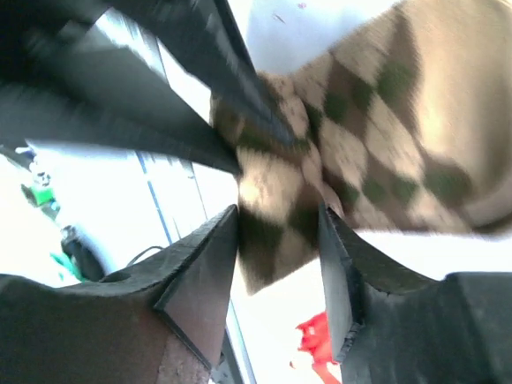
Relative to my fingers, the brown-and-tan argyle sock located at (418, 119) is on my right.
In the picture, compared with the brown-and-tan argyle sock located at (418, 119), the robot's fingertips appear lower.
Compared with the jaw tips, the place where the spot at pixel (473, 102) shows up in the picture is higher.
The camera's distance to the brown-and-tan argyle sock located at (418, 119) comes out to 0.120 metres.
